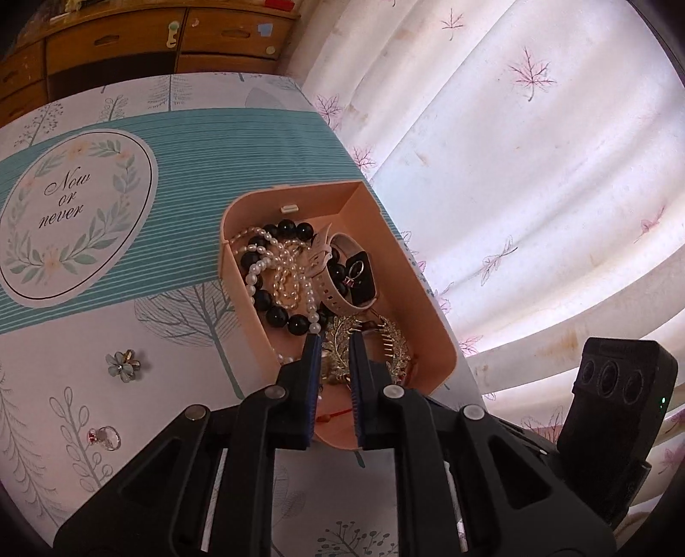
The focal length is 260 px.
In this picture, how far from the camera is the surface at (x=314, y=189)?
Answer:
Estimated at 19.8 cm.
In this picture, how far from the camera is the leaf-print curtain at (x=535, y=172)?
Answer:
Estimated at 24.4 cm.
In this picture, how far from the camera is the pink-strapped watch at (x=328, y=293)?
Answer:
Estimated at 17.6 cm.
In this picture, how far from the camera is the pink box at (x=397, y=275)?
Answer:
Estimated at 21.5 cm.
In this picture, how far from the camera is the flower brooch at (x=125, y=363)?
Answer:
Estimated at 11.8 cm.
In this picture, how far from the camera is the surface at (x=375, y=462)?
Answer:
Estimated at 16.2 cm.
